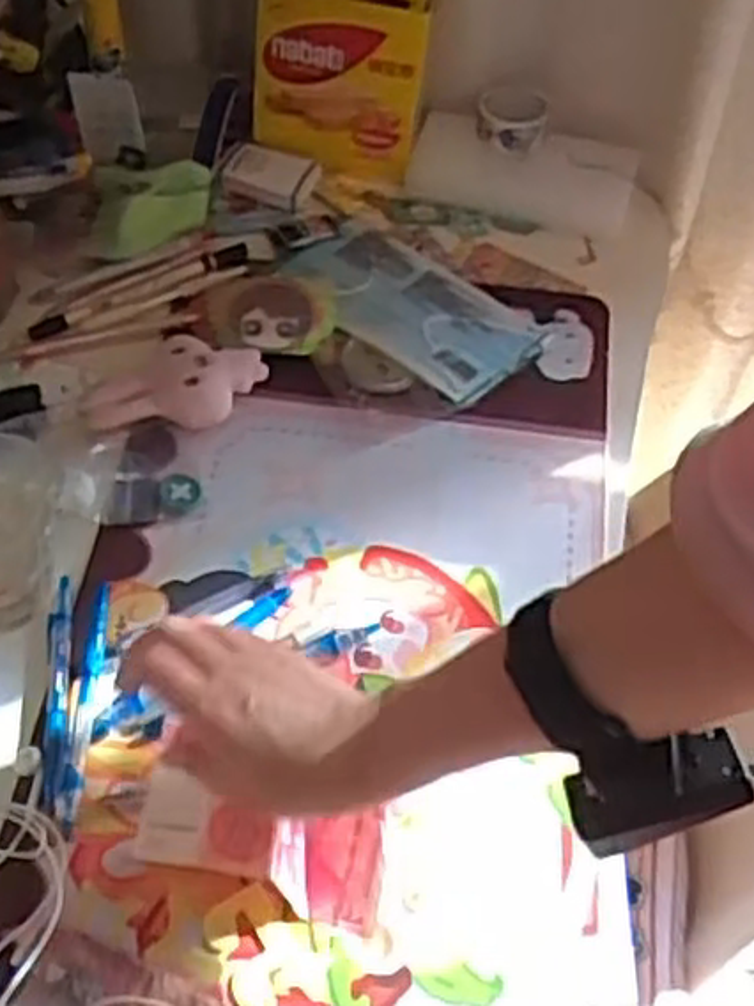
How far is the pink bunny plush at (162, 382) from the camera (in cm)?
75.3
